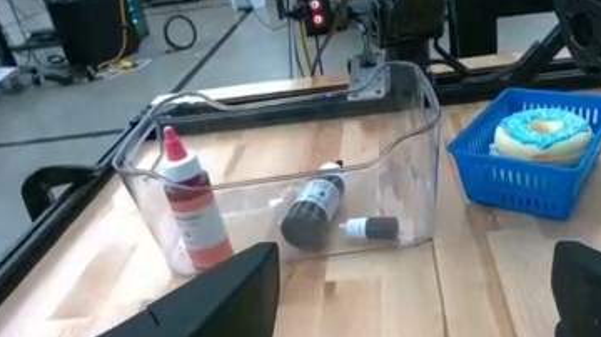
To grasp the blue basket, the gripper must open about 0.12m.
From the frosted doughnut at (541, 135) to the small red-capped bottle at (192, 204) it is 0.29m.
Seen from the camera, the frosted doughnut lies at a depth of 0.45m.
